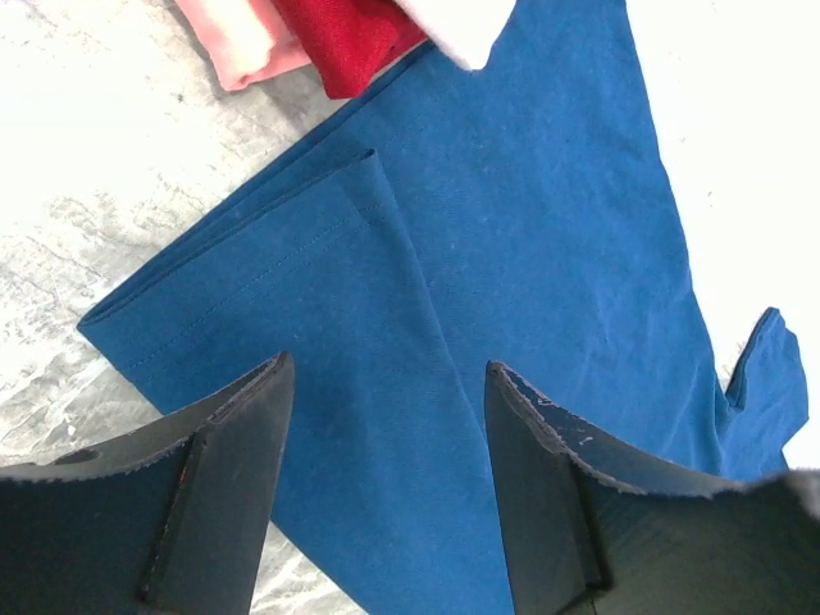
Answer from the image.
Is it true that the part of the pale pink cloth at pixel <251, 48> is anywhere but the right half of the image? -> yes
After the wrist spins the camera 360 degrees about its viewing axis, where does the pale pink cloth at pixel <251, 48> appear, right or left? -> left
